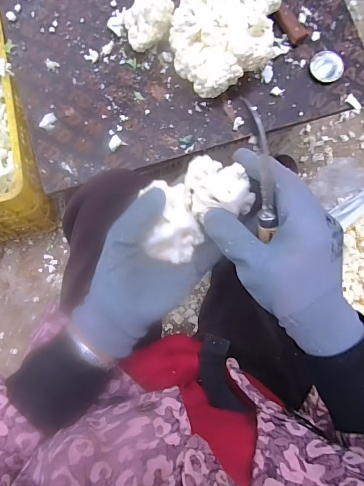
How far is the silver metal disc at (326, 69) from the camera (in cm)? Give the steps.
Opposite edges: (308, 67), (344, 67)
Real span ~ 7.3 cm
Span in the image = 344 - 308 = 36 px
Focal length ~ 340 px
Distance from the camera = focal length * real span / span in the image = 340 * 7.3 / 36 = 68.9 cm
